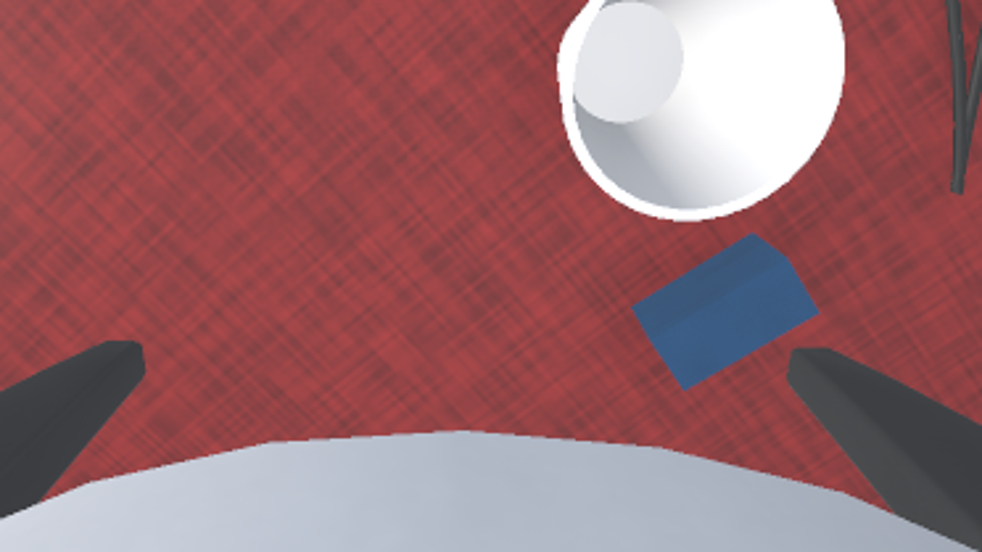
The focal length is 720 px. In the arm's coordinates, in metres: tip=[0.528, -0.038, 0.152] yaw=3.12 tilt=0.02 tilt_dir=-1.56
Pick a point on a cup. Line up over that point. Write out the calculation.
Cup: pixel (700, 75)
Spot straight below the gripper: (465, 154)
Offset right in the picture ~ 0.082 m
Offset up in the picture ~ 0.032 m
Picture right, in the arm's axes = (cos(yaw), sin(yaw)) = (cos(3.12), sin(3.12)) = (-1.000, 0.022)
Picture up, in the arm's axes = (-sin(yaw), cos(yaw)) = (-0.022, -1.000)
Move = offset right * picture right + offset up * picture up = 0.082 * (-1.000, 0.022) + 0.032 * (-0.022, -1.000) = (-0.083, -0.030) m
Goal = tip + move = (0.528, -0.038) + (-0.083, -0.030) = (0.445, -0.068) m
Distance to move = sqrt((-0.083)**2 + (-0.030)**2) = 0.088 m
Lined up already (within 0.02 m)? 0.088 >= 0.02, so no
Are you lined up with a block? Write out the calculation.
Block: pixel (724, 310)
Spot straight below the gripper: (465, 154)
Offset right in the picture ~ 0.098 m
Offset up in the picture ~ -0.052 m
Picture right, in the arm's axes = (cos(yaw), sin(yaw)) = (cos(3.12), sin(3.12)) = (-1.000, 0.022)
Picture up, in the arm's axes = (-sin(yaw), cos(yaw)) = (-0.022, -1.000)
Move = offset right * picture right + offset up * picture up = 0.098 * (-1.000, 0.022) + (-0.052) * (-0.022, -1.000) = (-0.097, 0.054) m
Goal = tip + move = (0.528, -0.038) + (-0.097, 0.054) = (0.431, 0.016) m
Distance to move = sqrt((-0.097)**2 + 0.054**2) = 0.111 m
Lined up (within 0.02 m)? 0.111 >= 0.02, so no
